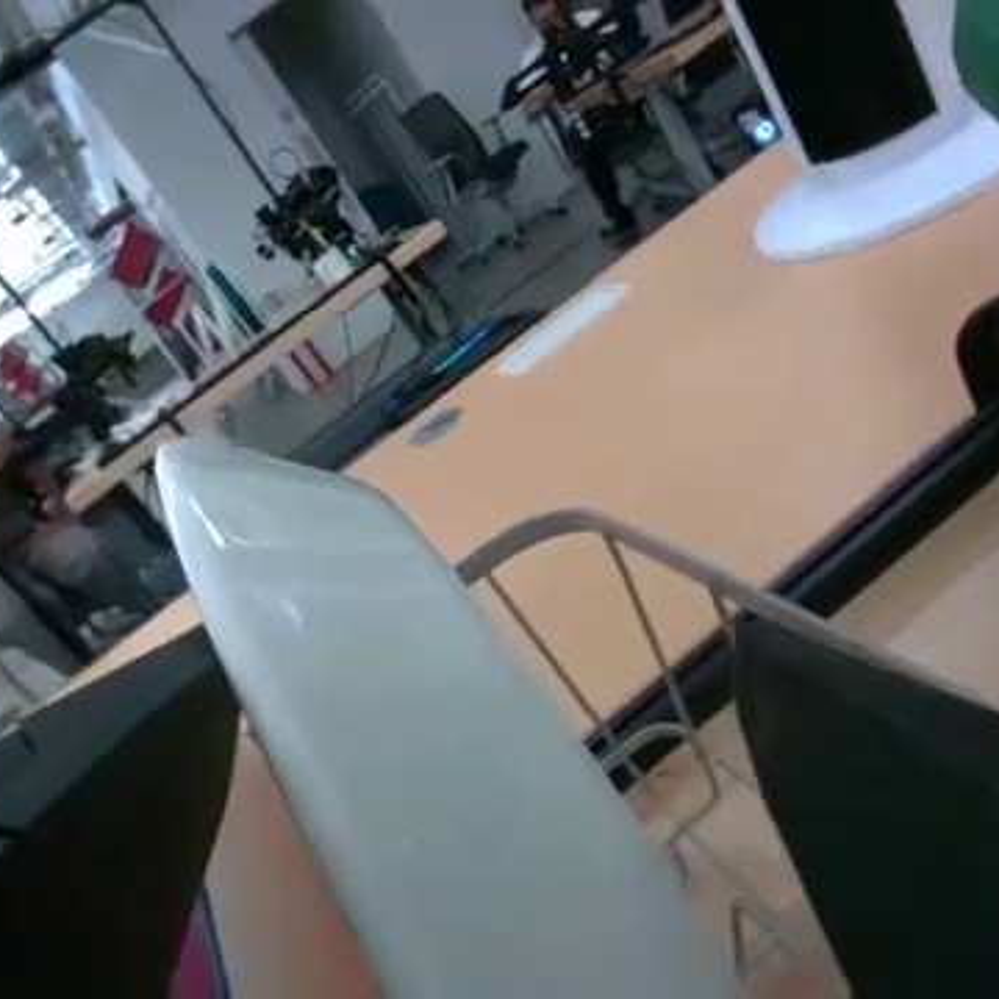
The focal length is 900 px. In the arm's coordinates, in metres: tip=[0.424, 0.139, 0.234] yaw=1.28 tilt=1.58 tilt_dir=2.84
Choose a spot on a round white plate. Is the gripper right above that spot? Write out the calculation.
Round white plate: pixel (403, 725)
Spot straight below the gripper: (494, 665)
Error right in the image ≈ -0.010 m
Error up in the image ≈ -0.013 m
Image right, in the arm's axes = (cos(yaw), sin(yaw)) = (cos(1.28), sin(1.28)) = (0.287, 0.958)
Image up, in the arm's axes = (-sin(yaw), cos(yaw)) = (-0.958, 0.287)
Move = error right · image right + error up · image up = -0.010 · (0.287, 0.958) + (-0.013) · (-0.958, 0.287) = (0.010, -0.013) m
Target = tip + move = (0.424, 0.139) + (0.010, -0.013) = (0.434, 0.126) m
Length of the move = √(0.010² + (-0.013)²) = 0.016 m
Lined up (within 0.02 m)? 0.016 < 0.02, so yes
